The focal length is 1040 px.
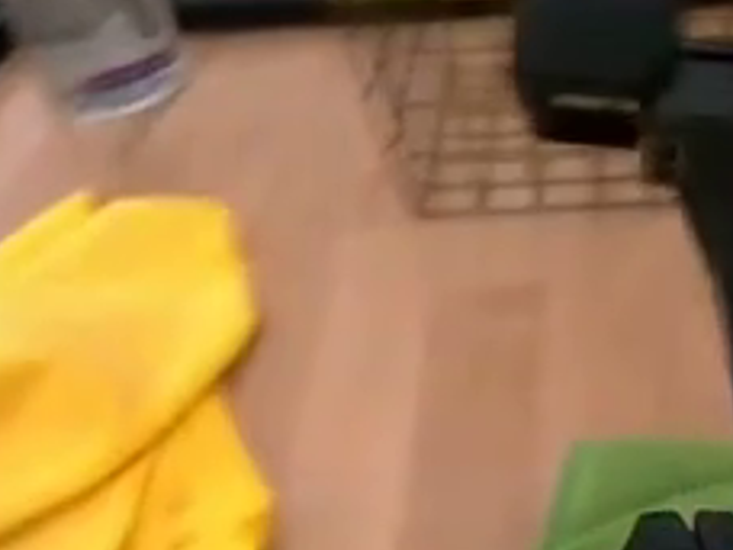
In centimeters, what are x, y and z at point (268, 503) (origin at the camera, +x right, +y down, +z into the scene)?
(-3.4, 8.2, 38.2)

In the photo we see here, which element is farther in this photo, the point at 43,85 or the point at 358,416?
the point at 43,85

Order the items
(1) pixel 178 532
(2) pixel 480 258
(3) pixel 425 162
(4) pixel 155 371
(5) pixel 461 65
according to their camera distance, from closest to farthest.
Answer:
1. (1) pixel 178 532
2. (4) pixel 155 371
3. (2) pixel 480 258
4. (3) pixel 425 162
5. (5) pixel 461 65

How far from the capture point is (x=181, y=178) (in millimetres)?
598

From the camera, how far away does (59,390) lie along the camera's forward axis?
40.9cm

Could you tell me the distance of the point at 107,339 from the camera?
0.43m

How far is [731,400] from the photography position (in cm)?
38.7

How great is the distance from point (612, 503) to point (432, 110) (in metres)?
0.32

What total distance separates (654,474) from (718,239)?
13.3 cm

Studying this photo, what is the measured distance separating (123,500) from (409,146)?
266 millimetres

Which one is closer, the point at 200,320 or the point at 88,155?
the point at 200,320

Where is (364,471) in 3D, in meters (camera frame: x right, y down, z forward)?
(0.000, 0.074, 0.396)

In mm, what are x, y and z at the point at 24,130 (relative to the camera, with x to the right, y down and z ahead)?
(-191, -80, 670)

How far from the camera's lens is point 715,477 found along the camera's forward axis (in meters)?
0.34

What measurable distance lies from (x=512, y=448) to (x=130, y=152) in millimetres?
327

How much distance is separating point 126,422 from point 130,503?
3.2 cm

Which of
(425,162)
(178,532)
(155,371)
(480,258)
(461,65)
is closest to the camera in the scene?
(178,532)

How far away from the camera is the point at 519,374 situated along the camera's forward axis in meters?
0.42

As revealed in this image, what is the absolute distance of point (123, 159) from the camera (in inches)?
24.58

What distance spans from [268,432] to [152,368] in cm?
5.1

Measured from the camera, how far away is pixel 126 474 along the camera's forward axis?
15.95 inches

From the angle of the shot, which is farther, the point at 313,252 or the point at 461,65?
the point at 461,65

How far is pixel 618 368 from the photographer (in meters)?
0.41
